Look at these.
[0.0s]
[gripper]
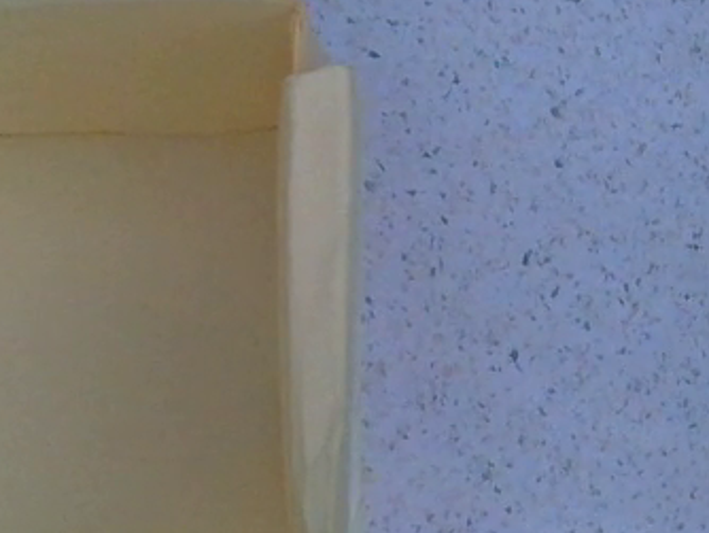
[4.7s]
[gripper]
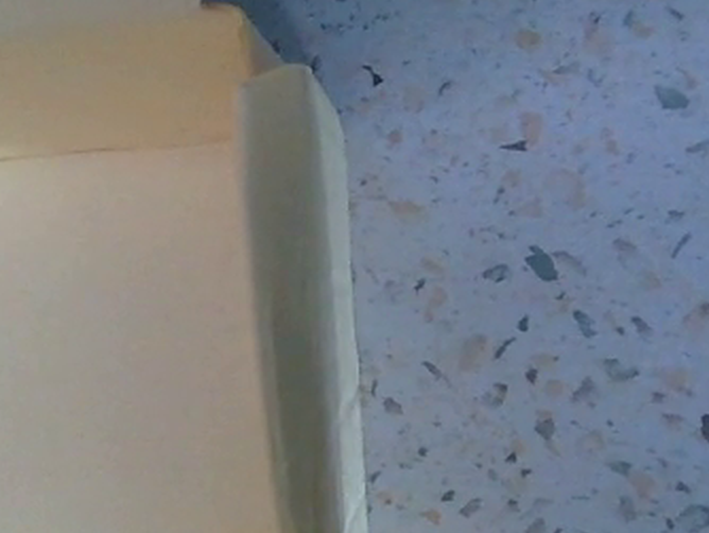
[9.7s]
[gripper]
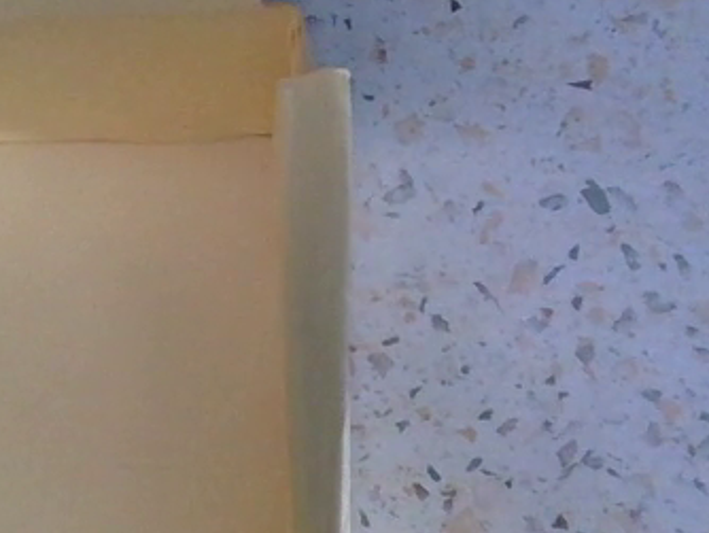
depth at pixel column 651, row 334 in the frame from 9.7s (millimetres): 118
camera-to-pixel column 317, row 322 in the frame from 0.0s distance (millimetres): 76
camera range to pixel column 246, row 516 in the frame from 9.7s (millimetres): 114
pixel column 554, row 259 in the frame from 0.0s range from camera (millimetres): 278
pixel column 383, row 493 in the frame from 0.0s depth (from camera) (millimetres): 231
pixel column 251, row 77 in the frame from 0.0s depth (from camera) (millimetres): 104
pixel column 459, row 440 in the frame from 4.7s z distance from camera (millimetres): 114
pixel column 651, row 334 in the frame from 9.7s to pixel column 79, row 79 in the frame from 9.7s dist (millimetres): 86
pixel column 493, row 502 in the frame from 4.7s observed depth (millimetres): 113
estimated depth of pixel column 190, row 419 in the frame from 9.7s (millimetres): 114
